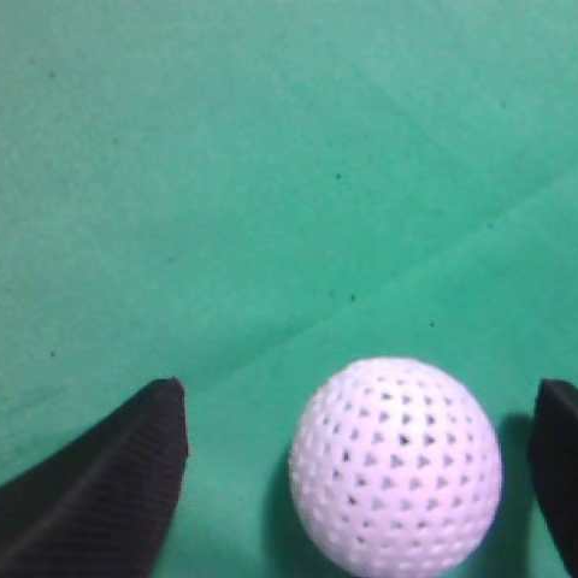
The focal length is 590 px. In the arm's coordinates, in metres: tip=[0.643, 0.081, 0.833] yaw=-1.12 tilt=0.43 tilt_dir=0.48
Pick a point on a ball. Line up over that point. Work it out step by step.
Ball: at (395, 456)
Going straight down, the gripper lands at: (363, 424)
Gap right in the image ≈ 0.005 m
Gap up in the image ≈ -0.001 m
Image right, in the arm's axes = (cos(yaw), sin(yaw)) = (cos(-1.12), sin(-1.12)) = (0.436, -0.900)
Image up, in the arm's axes = (-sin(yaw), cos(yaw)) = (0.900, 0.436)
Move = gap right * image right + gap up * image up = 0.005 * (0.436, -0.900) + (-0.001) * (0.900, 0.436) = (0.001, -0.005) m
Goal = tip + move = (0.643, 0.081) + (0.001, -0.005) = (0.644, 0.076) m
Length of the move = sqrt(0.001^2 + (-0.005)^2) = 0.005 m
Lined up to begin with (within 0.02 m)? 0.005 < 0.02, so yes
